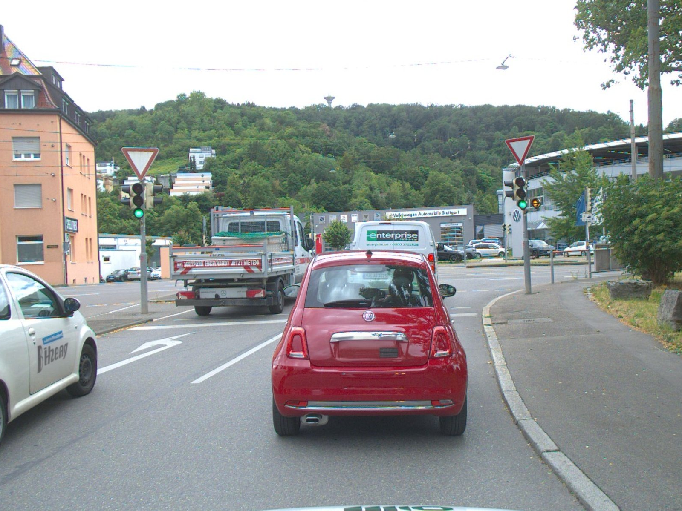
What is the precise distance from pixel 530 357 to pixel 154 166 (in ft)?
36.8

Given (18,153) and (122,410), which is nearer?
(122,410)

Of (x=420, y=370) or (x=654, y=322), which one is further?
(x=654, y=322)

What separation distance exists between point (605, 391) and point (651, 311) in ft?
18.5

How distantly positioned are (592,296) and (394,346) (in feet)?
38.6

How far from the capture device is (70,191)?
5300 centimetres

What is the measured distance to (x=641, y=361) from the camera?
799cm

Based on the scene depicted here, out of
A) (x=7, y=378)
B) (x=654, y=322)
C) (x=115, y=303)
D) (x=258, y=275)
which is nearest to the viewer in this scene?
(x=7, y=378)

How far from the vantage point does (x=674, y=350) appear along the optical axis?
8.47 m

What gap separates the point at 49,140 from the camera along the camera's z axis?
4917 cm

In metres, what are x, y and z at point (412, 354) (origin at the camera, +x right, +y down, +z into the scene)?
(0.54, 0.71, 5.17)

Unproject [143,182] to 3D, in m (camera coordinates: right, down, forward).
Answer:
(-4.77, -1.68, 16.81)

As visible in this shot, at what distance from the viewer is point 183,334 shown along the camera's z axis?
1251 cm

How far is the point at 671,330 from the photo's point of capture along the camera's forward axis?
9451 mm

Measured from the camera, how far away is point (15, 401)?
5.69 metres

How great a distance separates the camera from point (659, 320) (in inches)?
406

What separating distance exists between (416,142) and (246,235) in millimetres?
20484

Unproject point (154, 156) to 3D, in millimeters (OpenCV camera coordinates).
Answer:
(-4504, -2271, 16747)

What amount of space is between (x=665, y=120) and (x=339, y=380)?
1674cm

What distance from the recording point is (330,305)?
533cm

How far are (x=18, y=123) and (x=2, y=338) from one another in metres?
48.5

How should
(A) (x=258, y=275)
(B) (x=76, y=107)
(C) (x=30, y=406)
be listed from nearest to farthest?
(C) (x=30, y=406)
(A) (x=258, y=275)
(B) (x=76, y=107)
